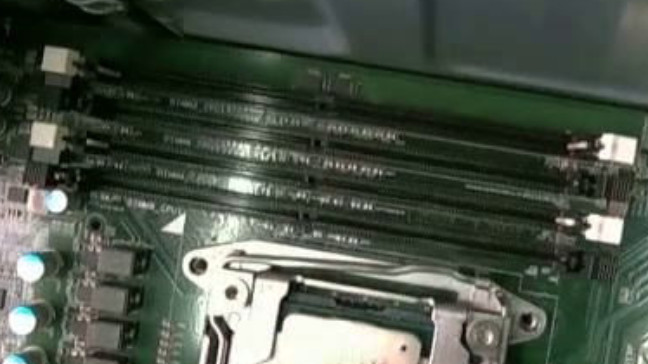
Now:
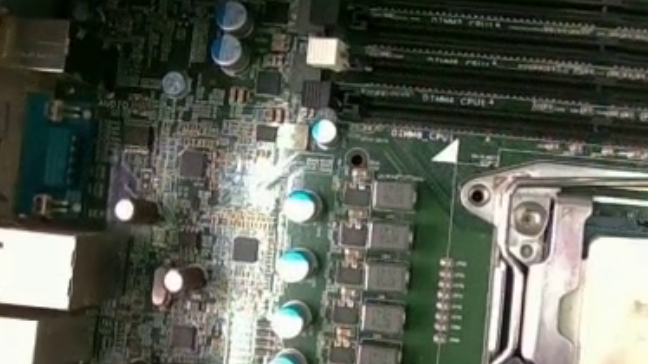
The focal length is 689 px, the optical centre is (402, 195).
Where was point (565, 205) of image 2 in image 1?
[265, 283]
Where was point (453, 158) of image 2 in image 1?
[180, 230]
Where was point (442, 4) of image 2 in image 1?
[179, 89]
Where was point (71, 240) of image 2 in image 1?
out of view
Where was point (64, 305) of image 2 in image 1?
out of view
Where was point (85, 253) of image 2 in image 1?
out of view
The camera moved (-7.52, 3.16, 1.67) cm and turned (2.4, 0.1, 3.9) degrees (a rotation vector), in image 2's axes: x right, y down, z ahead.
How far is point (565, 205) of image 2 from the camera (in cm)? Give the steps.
Match in image 1: (265, 283)
Lens distortion: small
With the camera's turn undone = (265, 283) rotated by (-2.4, -0.1, -3.9) degrees = (270, 322)
Parallax in x = 270 - 565 = -295 px
Pixels from centre = 270 - 402 = -132 px
Depth = (focal length * move right - pixels from centre * move ahead) / parallax = (689 * (-7.52) - (-132) * 1.67) / (-295) = (-5181.28 - (-220.44)) / (-295) = -4960.84 / (-295) = 16.8 cm
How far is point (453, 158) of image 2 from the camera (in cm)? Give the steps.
Match in image 1: (180, 230)
Lens distortion: small
With the camera's turn undone = (180, 230) rotated by (-2.4, -0.1, -3.9) degrees = (182, 274)
Parallax in x = 182 - 453 = -271 px
Pixels from centre = 182 - 402 = -220 px
Depth = (focal length * move right - pixels from centre * move ahead) / parallax = (689 * (-7.52) - (-220) * 1.67) / (-271) = (-5181.28 - (-367.4)) / (-271) = -4813.88 / (-271) = 17.8 cm
